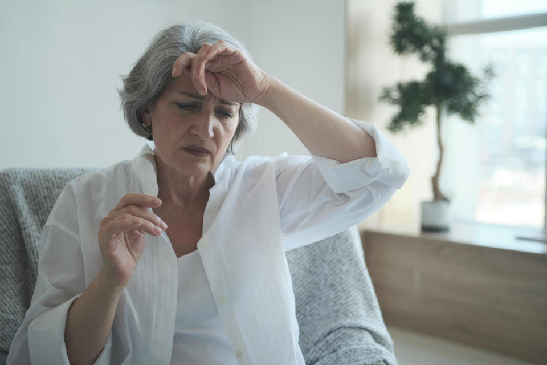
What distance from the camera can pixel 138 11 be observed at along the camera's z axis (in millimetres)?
2633

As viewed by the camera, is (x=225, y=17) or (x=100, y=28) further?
(x=225, y=17)

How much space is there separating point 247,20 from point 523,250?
2.22m

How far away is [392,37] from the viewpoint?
2.91m

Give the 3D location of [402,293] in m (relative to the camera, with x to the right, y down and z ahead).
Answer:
(0.78, 0.67, 3.00)

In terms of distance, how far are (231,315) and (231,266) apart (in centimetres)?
12

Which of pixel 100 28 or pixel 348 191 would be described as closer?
pixel 348 191

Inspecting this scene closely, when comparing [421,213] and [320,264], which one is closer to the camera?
[320,264]

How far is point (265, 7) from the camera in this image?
3340 millimetres

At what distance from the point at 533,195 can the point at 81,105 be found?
2.71 metres

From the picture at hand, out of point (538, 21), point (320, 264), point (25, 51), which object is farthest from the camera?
point (538, 21)

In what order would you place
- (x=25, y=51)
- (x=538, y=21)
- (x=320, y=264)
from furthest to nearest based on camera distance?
(x=538, y=21), (x=25, y=51), (x=320, y=264)

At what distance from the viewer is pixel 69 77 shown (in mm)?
2359

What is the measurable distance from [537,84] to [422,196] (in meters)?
1.00

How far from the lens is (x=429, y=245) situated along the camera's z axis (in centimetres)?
284

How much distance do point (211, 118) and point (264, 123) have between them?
223 centimetres

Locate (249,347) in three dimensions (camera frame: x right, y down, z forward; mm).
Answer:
(-56, 392, 1184)

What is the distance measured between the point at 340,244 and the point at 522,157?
6.95 ft

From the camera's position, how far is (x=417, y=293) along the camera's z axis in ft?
9.61

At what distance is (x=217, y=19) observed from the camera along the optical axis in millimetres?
3115

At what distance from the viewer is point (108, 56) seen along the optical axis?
2.51 m

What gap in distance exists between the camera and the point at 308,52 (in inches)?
125

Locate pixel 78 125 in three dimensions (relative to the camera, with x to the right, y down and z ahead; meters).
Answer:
(-0.95, -0.28, 2.42)
